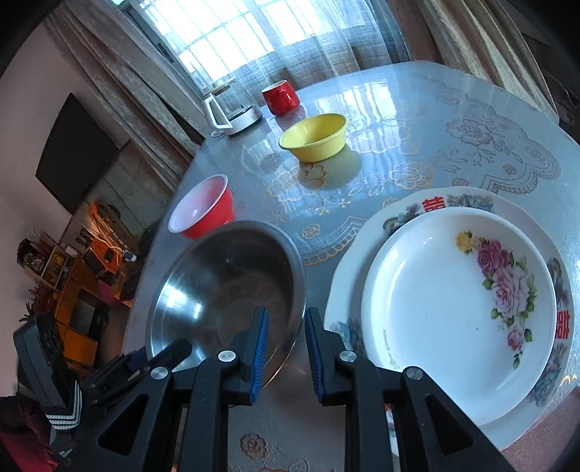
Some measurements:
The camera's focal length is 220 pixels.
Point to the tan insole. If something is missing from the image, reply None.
None

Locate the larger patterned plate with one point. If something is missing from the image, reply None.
column 402, row 214

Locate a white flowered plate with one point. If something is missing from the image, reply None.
column 460, row 298

